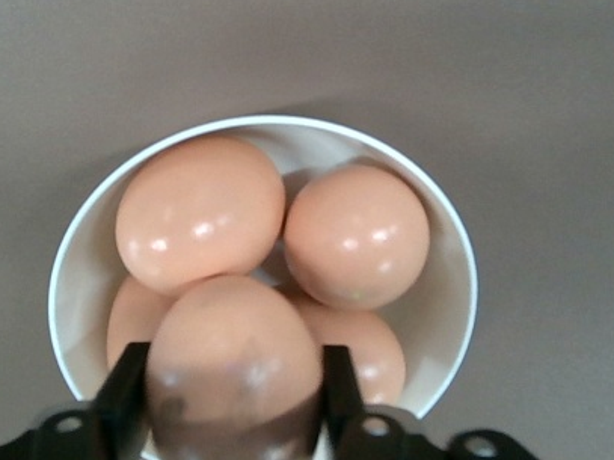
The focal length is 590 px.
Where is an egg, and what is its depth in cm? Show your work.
Location: (234, 388)
Edges: (147, 398), (319, 398)
Apparent size = 319 - 147 = 172 px
Real size ≈ 4.0 cm
Depth = focal length · real size / apparent size = 590 · 4.0 / 172 = 13.7 cm
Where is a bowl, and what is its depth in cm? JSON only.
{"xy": [451, 251], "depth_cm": 17.6}
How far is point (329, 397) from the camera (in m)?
0.129
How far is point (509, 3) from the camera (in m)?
0.183
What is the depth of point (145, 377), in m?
0.141
